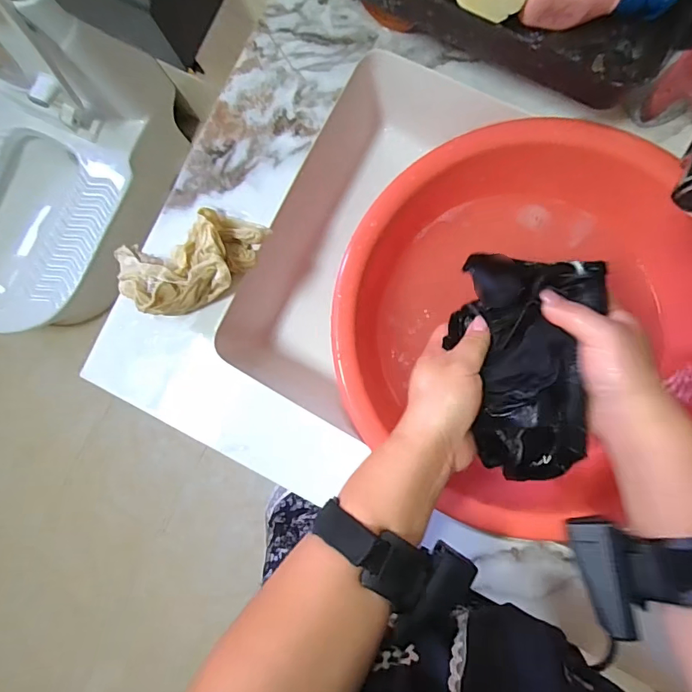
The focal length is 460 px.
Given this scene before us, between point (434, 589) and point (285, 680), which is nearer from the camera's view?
point (285, 680)

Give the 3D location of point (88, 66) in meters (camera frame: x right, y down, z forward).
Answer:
(-0.466, -0.507, 0.832)

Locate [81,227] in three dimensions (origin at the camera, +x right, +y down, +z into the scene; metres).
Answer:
(-0.567, -0.253, 0.983)

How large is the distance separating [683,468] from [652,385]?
53 millimetres

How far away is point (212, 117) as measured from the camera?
0.416 meters

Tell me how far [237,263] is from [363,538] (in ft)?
0.822

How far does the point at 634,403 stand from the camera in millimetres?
298

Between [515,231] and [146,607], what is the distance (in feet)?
6.483

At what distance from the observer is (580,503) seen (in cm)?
40.8

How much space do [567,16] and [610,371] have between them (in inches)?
9.85

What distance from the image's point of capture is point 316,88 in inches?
16.26

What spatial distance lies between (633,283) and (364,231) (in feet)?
0.939

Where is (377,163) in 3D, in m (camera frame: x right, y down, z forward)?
(0.034, -0.198, 0.499)

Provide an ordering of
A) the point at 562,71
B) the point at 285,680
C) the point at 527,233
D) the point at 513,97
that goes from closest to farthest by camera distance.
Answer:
the point at 285,680 < the point at 562,71 < the point at 513,97 < the point at 527,233

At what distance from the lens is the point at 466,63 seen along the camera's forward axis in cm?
40.5

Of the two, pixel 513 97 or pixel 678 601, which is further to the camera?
pixel 513 97

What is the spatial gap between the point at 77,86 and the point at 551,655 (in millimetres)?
1114

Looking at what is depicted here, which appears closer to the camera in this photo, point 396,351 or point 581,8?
point 581,8

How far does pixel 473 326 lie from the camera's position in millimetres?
366

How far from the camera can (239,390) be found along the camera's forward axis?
1.486 ft

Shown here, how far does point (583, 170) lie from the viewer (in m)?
0.433

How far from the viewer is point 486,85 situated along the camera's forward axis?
16.16 inches

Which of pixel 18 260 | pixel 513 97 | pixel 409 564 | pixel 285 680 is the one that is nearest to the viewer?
pixel 285 680
